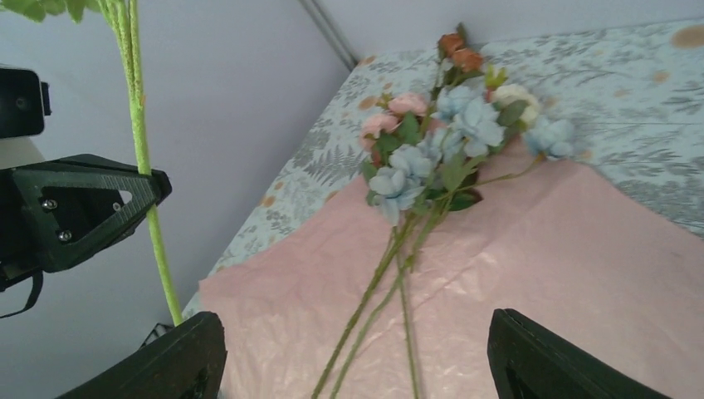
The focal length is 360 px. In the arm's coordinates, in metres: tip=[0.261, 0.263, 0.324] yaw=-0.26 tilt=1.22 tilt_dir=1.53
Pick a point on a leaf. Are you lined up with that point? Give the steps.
Leaf: pixel (509, 115)
Going straight down, the gripper lands: below the picture
Offset right in the picture: about 0.067 m
Offset up in the picture: about 0.351 m
Picture right, in the arm's axes = (cos(yaw), sin(yaw)) = (cos(-0.26), sin(-0.26)) = (0.966, -0.257)
Picture up, in the arm's axes = (-sin(yaw), cos(yaw)) = (0.257, 0.966)
Move = offset right * picture right + offset up * picture up = 0.067 * (0.966, -0.257) + 0.351 * (0.257, 0.966) = (0.155, 0.322) m
Target = tip + move = (0.261, 0.263) + (0.155, 0.322) = (0.416, 0.585) m
Length of the move = sqrt(0.155^2 + 0.322^2) = 0.357 m
Lined up (within 0.02 m)? 0.357 >= 0.02, so no
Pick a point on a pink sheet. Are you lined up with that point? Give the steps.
Pink sheet: pixel (558, 251)
Going straight down, the gripper lands: below the picture
Offset right in the picture: about 0.059 m
Offset up in the picture: about 0.175 m
Picture right, in the arm's axes = (cos(yaw), sin(yaw)) = (cos(-0.26), sin(-0.26)) = (0.966, -0.257)
Picture up, in the arm's axes = (-sin(yaw), cos(yaw)) = (0.257, 0.966)
Move = offset right * picture right + offset up * picture up = 0.059 * (0.966, -0.257) + 0.175 * (0.257, 0.966) = (0.102, 0.154) m
Target = tip + move = (0.261, 0.263) + (0.102, 0.154) = (0.363, 0.417) m
Length of the move = sqrt(0.102^2 + 0.154^2) = 0.185 m
Lined up (within 0.02 m)? 0.185 >= 0.02, so no
